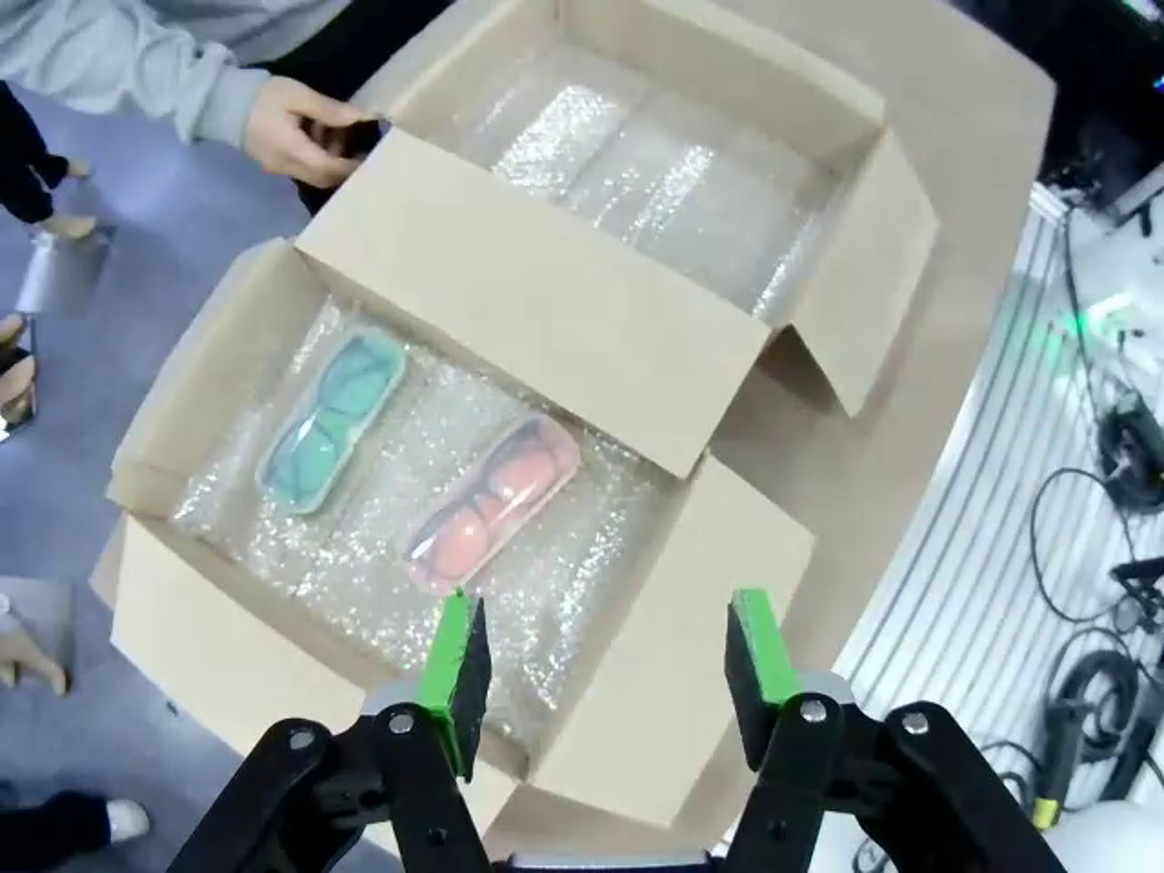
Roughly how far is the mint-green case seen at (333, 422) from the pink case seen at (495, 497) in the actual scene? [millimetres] 153 millimetres
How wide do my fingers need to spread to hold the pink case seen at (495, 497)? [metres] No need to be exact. 0.06 metres
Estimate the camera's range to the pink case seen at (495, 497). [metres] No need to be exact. 0.52 metres
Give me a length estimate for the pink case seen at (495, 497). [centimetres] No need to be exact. 16 centimetres
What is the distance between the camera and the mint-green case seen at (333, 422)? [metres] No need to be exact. 0.53 metres
